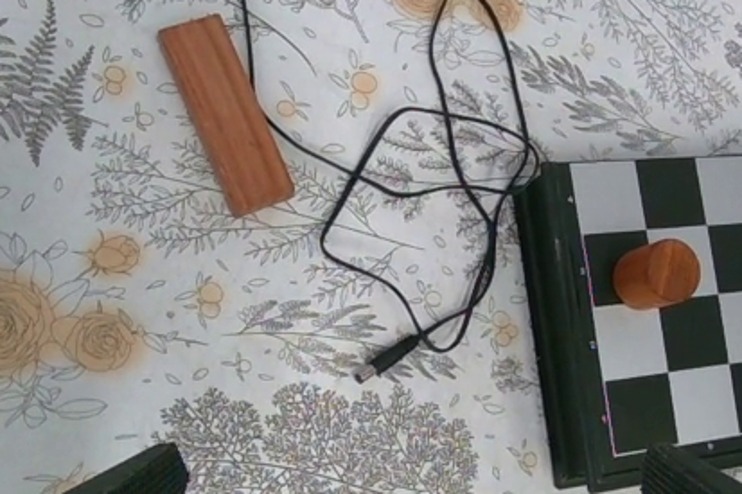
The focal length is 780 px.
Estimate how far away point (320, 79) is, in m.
0.380
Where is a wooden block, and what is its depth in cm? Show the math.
Position in the image: (252, 173)
Opposite edges: (188, 23), (265, 206)
Apparent size = √((265 − 188)² + (206 − 23)²) = 199 px
True size ≈ 9.1 cm
Depth = focal length × true size / apparent size = 780 × 9.1 / 199 = 35.7 cm
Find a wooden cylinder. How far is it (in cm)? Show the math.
Position in the image: (660, 268)
Opposite edges: (615, 289), (698, 262)
Apparent size = √((698 − 615)² + (289 − 262)²) = 87 px
True size ≈ 3.9 cm
Depth = focal length × true size / apparent size = 780 × 3.9 / 87 = 35.0 cm
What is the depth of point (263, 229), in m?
0.365
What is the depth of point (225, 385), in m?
0.353
